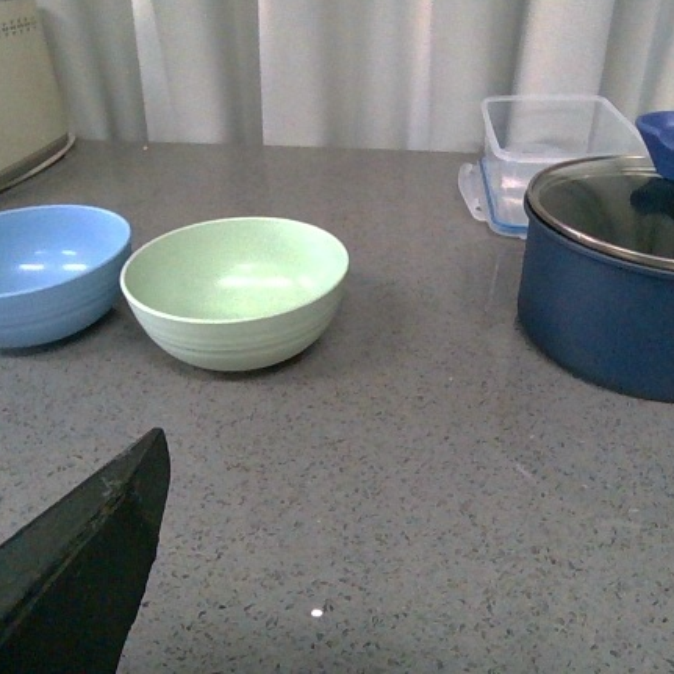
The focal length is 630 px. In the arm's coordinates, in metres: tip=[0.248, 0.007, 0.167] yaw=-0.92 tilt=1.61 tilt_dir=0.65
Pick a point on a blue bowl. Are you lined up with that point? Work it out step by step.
Blue bowl: pixel (14, 272)
Spot straight below the gripper: below the image
Gap right in the image ≈ -0.260 m
Gap up in the image ≈ 0.324 m
Image right, in the arm's axes = (cos(yaw), sin(yaw)) = (cos(-0.92), sin(-0.92)) = (0.606, -0.796)
Image up, in the arm's axes = (-sin(yaw), cos(yaw)) = (0.796, 0.606)
Move = gap right · image right + gap up · image up = -0.260 · (0.606, -0.796) + 0.324 · (0.796, 0.606) = (0.100, 0.403) m
Target = tip + move = (0.248, 0.007) + (0.100, 0.403) = (0.348, 0.410) m
Length of the move = √(0.100² + 0.403²) = 0.415 m
Lined up (within 0.02 m)? 0.415 ≥ 0.02, so no
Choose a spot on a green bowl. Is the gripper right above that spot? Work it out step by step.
Green bowl: pixel (233, 291)
Spot straight below the gripper: below the image
Gap right in the image ≈ -0.101 m
Gap up in the image ≈ 0.308 m
Image right, in the arm's axes = (cos(yaw), sin(yaw)) = (cos(-0.92), sin(-0.92)) = (0.606, -0.796)
Image up, in the arm's axes = (-sin(yaw), cos(yaw)) = (0.796, 0.606)
Move = gap right · image right + gap up · image up = -0.101 · (0.606, -0.796) + 0.308 · (0.796, 0.606) = (0.184, 0.267) m
Target = tip + move = (0.248, 0.007) + (0.184, 0.267) = (0.432, 0.274) m
Length of the move = √(0.184² + 0.267²) = 0.324 m
Lined up (within 0.02 m)? 0.324 ≥ 0.02, so no
